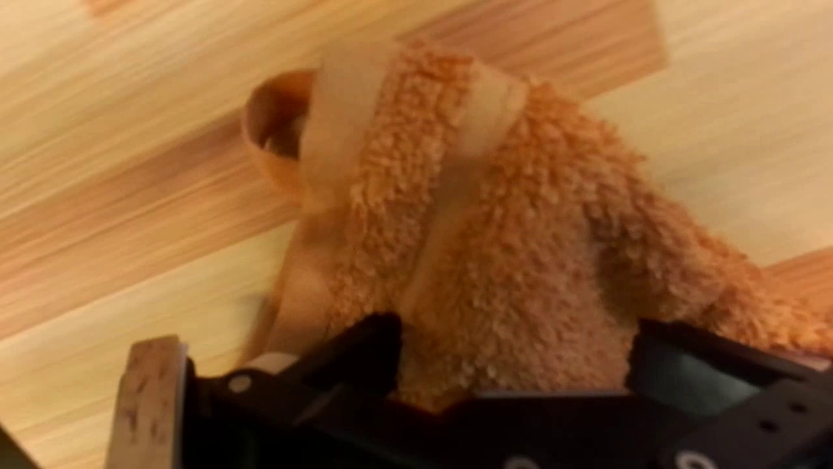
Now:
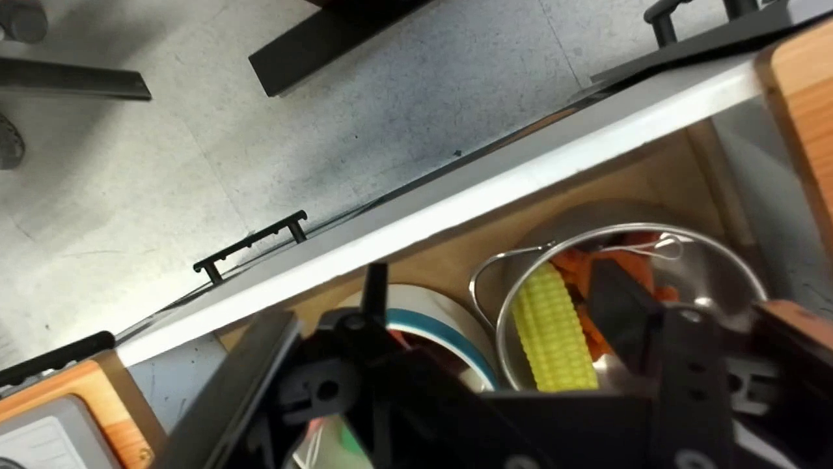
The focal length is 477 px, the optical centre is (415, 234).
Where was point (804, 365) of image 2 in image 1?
on the gripper
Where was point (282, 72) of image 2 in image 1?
out of view
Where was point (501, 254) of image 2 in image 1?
out of view
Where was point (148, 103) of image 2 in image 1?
out of view
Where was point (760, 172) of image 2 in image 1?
out of view
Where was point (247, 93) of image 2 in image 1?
out of view
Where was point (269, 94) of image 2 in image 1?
out of view
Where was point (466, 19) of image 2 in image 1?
out of view
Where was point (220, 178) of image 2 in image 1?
out of view
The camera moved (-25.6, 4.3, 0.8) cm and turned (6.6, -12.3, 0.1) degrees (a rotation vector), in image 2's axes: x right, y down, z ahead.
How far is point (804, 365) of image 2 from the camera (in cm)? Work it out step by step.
Match in image 1: it moves with the camera, so can't triangulate
Depth ≈ 9.9 cm
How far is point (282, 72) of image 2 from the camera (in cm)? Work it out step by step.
Match in image 1: out of view, so can't triangulate
Depth ≈ 75.5 cm
